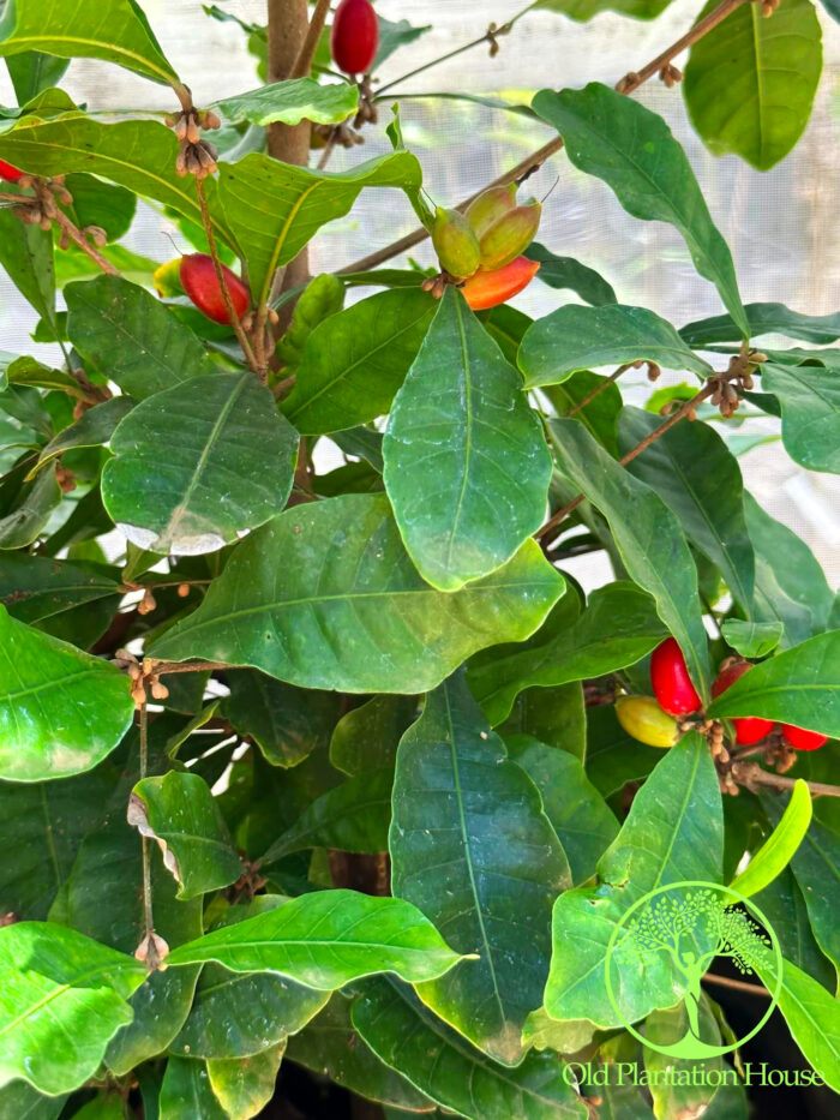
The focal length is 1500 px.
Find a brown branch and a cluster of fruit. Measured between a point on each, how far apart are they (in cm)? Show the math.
Brown branch: at (222, 280), depth ≈ 42.5 cm
Cluster of fruit: at (688, 702), depth ≈ 44.2 cm
Difference across the image ≈ 18.1 cm
Depth difference = 44.2 - 42.5 = 1.7 cm
Total distance = sqrt(difference across the image^2 + depth difference^2) = sqrt(18.1^2 + 1.7^2) = 18.2 cm
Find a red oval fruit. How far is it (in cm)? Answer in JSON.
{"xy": [747, 723], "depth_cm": 44.8}
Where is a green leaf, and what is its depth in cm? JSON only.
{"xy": [355, 603], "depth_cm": 38.3}
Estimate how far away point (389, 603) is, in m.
0.380
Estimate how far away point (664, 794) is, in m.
0.403
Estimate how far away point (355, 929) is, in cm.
36.2
